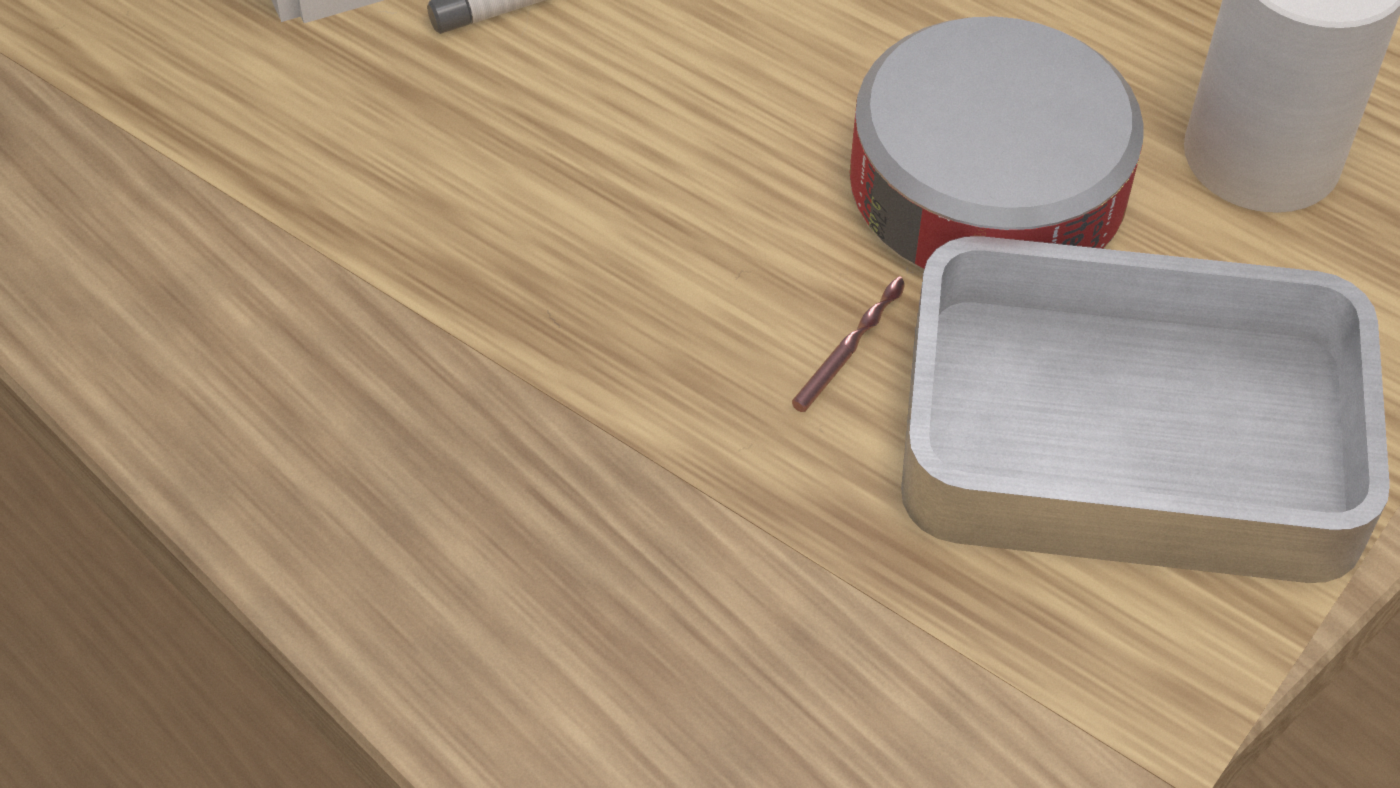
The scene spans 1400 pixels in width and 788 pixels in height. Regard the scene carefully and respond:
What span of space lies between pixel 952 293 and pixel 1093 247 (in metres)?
0.046

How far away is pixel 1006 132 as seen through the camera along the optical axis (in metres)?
0.635

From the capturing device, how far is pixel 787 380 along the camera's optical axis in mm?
625

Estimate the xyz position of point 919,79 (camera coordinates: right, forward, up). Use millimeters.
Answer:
(65, 648, 93)

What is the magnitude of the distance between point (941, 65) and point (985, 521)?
0.489ft

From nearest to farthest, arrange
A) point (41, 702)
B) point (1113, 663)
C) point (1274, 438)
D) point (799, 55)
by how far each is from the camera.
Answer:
point (1113, 663) < point (1274, 438) < point (799, 55) < point (41, 702)

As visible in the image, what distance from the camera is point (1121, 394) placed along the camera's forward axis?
2.032 ft

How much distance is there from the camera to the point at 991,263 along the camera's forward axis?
62.4cm

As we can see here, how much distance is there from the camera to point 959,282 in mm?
630

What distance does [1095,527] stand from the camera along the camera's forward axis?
578mm

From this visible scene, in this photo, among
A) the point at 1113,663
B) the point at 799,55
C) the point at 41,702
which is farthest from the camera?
the point at 41,702

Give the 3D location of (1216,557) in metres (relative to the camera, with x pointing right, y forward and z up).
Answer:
(0.138, 0.582, -0.044)

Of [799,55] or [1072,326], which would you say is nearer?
[1072,326]

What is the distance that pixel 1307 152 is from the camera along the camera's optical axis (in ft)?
2.105

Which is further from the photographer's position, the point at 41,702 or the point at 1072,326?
the point at 41,702

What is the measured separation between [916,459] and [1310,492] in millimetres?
114

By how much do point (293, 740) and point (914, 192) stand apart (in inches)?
41.92

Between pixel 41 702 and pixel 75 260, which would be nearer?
pixel 75 260

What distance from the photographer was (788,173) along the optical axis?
2.204 feet

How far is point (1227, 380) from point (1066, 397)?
1.86 inches

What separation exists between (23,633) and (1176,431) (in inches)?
47.78

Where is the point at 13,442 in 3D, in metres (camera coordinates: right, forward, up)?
(-0.546, 1.732, -0.039)

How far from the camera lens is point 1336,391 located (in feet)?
2.037
